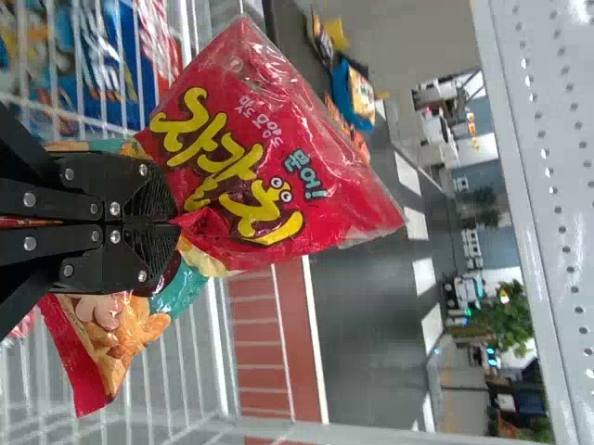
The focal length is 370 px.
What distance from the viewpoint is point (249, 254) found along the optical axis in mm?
214

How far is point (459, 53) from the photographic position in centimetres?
188.5

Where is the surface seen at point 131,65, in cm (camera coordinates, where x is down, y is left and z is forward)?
(-19.4, 21.1, 45.1)

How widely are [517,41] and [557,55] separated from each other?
1.30 inches

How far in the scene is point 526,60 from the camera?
11.94 inches

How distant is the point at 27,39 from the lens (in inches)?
16.85

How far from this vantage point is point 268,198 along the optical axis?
199mm

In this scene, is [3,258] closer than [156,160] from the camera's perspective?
Yes

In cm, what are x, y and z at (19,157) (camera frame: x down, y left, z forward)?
(-1.7, 7.5, 9.6)

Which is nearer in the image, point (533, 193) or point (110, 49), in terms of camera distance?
point (533, 193)

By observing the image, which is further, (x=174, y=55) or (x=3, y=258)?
(x=174, y=55)

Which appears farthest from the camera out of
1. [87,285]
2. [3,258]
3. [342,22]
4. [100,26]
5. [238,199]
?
[342,22]

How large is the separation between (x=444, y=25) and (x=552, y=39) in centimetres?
160.8

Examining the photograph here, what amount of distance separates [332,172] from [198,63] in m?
0.115

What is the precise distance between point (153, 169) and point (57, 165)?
0.051 metres

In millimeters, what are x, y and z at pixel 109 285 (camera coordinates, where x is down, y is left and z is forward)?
(23, 67, 127)

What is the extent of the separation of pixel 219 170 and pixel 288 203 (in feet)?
0.139

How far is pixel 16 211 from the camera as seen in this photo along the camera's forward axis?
0.093m

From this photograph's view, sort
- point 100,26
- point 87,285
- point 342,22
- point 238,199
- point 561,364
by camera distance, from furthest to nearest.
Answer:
point 342,22 → point 100,26 → point 561,364 → point 238,199 → point 87,285

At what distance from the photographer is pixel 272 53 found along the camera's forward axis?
0.767 ft

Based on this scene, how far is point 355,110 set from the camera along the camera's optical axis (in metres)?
1.494

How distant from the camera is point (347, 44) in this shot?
1.710 m

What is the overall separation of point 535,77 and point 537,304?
0.187 metres
